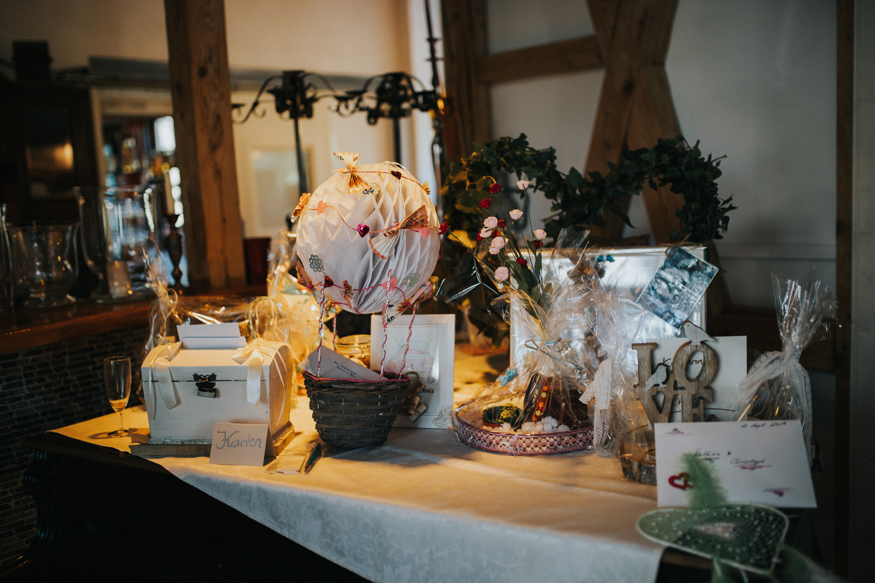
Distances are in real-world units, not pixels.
Work out how far pixel (682, 378) is from pixel (688, 494). Use a full sentence.
The vector from pixel (682, 378) to pixel (688, 494) has a length of 25 centimetres.
Work out how far the paper honeycomb balloon located at (367, 237) is from the white wooden box located at (226, 397). Use a full sentence.
From the paper honeycomb balloon located at (367, 237) to the white wooden box located at (226, 397) it is 41 centimetres.
Guess how far the paper honeycomb balloon located at (367, 237) is from the lens. Use a full sentence.
The paper honeycomb balloon located at (367, 237) sits 157 centimetres from the camera.
